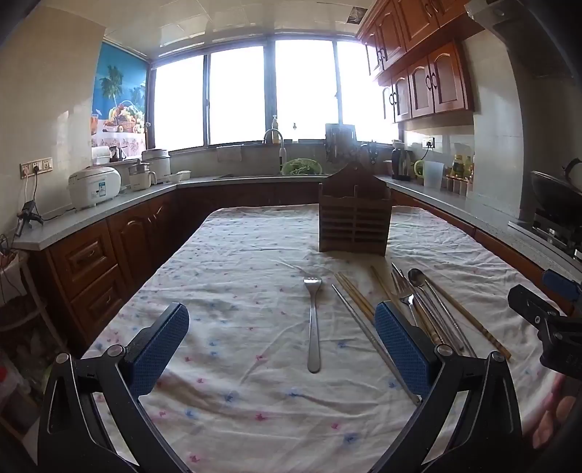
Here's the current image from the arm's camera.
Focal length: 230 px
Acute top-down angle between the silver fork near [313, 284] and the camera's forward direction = 6 degrees
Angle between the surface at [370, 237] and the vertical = 0 degrees
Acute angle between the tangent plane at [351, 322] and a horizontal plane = 0 degrees
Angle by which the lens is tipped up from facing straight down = 69 degrees
